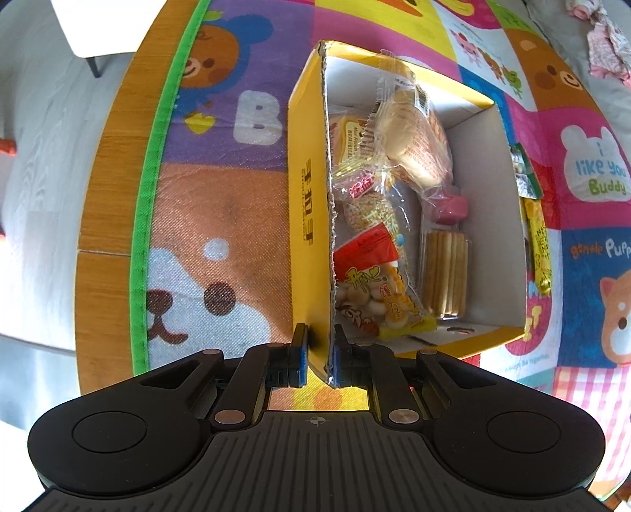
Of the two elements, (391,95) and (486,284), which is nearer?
(391,95)

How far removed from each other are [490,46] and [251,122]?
468 mm

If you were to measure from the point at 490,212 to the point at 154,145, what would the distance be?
25.2 cm

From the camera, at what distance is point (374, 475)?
43 millimetres

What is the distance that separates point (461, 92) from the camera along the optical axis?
0.169 m

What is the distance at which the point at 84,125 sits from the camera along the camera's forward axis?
1.855ft

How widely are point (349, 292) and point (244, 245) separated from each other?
0.075 meters

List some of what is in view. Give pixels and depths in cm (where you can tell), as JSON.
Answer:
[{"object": "wooden tabletop", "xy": [107, 205], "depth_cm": 16.5}, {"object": "yellow cardboard box", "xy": [306, 205], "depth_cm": 14.6}, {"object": "blue square", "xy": [591, 284]}, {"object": "snack packets", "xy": [378, 284], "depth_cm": 17.6}, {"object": "colourful cartoon-print play mat", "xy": [221, 221], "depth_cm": 18.9}]

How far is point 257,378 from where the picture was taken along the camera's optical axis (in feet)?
0.247

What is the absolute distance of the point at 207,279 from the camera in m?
0.184

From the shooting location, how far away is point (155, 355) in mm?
170

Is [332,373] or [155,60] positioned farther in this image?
[155,60]

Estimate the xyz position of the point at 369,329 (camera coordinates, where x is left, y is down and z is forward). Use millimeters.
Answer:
(-34, 43, 179)

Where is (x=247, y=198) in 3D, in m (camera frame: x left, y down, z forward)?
(0.046, -0.042, 0.195)

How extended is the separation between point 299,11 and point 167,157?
0.647 ft

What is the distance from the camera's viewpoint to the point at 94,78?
1.855ft

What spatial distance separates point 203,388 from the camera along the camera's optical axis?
0.071 m

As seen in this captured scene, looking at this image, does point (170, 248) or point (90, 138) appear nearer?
point (170, 248)
